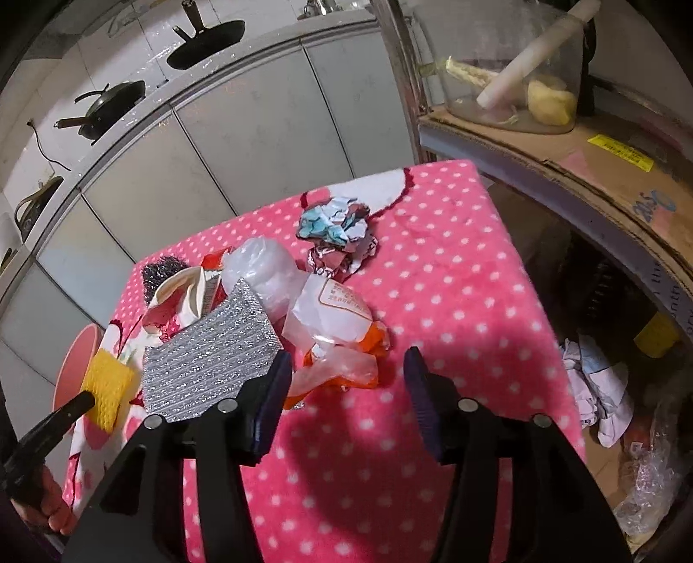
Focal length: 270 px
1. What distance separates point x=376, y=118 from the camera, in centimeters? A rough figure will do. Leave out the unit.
73
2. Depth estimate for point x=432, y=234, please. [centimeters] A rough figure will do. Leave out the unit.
20
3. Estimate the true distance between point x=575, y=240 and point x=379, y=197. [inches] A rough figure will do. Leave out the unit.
18
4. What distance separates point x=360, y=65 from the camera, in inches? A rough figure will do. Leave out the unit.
23
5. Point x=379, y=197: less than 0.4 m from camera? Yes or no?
yes
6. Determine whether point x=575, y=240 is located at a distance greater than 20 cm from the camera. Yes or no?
yes
